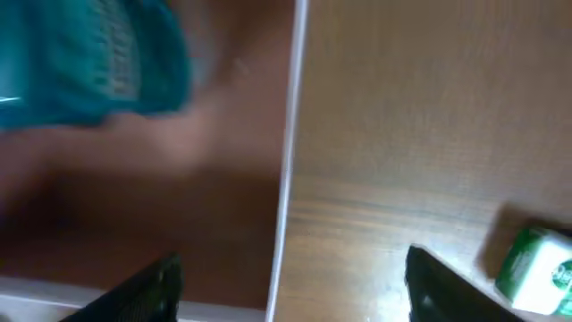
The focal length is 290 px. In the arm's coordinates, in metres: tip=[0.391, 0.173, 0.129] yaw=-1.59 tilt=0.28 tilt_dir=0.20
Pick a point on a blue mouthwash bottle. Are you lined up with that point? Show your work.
Blue mouthwash bottle: at (94, 63)
Where the gripper would land: (295, 175)
Gap right in the image: about -0.092 m
Gap up in the image: about 0.073 m
Image right, in the arm's axes = (cos(yaw), sin(yaw)) = (cos(-1.59), sin(-1.59)) = (-0.019, -1.000)
Image up, in the arm's axes = (-sin(yaw), cos(yaw)) = (1.000, -0.019)
Move = gap right * image right + gap up * image up = -0.092 * (-0.019, -1.000) + 0.073 * (1.000, -0.019) = (0.075, 0.091) m
Target = tip + move = (0.391, 0.173) + (0.075, 0.091) = (0.466, 0.264) m
Length of the move = sqrt(0.075^2 + 0.091^2) = 0.118 m
Lined up (within 0.02 m)? 0.118 >= 0.02, so no
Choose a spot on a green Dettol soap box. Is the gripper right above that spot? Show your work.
Green Dettol soap box: at (533, 283)
Where the gripper would land: (295, 175)
Gap right in the image: about 0.172 m
Gap up in the image: about -0.070 m
Image right, in the arm's axes = (cos(yaw), sin(yaw)) = (cos(-1.59), sin(-1.59)) = (-0.019, -1.000)
Image up, in the arm's axes = (-sin(yaw), cos(yaw)) = (1.000, -0.019)
Move = gap right * image right + gap up * image up = 0.172 * (-0.019, -1.000) + (-0.070) * (1.000, -0.019) = (-0.073, -0.171) m
Target = tip + move = (0.391, 0.173) + (-0.073, -0.171) = (0.318, 0.002) m
Length of the move = sqrt((-0.073)^2 + (-0.171)^2) = 0.186 m
Lined up (within 0.02 m)? 0.186 >= 0.02, so no
